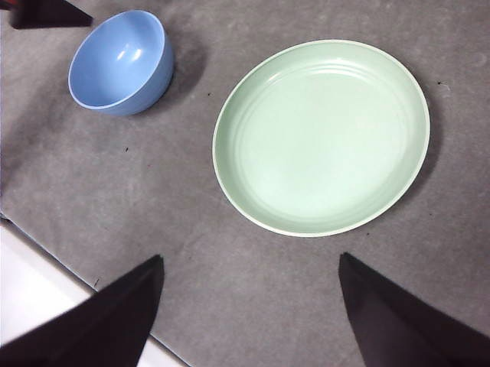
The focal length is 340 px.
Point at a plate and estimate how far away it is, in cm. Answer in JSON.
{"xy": [322, 138], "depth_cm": 34.4}
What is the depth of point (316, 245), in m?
0.316
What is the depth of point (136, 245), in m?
0.379
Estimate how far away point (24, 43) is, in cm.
58.6
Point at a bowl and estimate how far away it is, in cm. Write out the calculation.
Position in the image: (119, 62)
Opposite edges: (70, 62), (173, 62)
Apparent size = 173 - 70 = 103 px
Real size: about 13.2 cm
Depth = focal length * real size / apparent size = 340 * 13.2 / 103 = 43.6 cm
